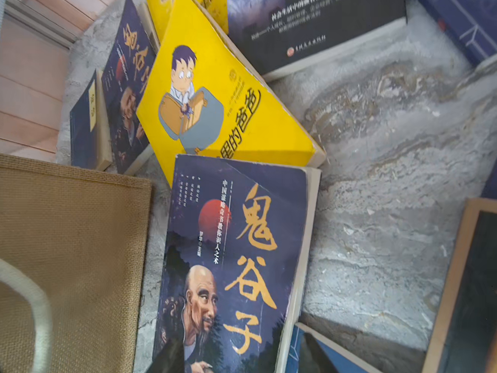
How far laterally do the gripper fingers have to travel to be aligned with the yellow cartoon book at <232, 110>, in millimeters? 12 mm to the left.
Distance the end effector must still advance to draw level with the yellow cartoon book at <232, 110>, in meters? Approximately 0.183 m.
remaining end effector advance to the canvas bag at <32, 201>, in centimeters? Approximately 14.7 cm.
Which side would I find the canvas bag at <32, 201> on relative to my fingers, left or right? Left.
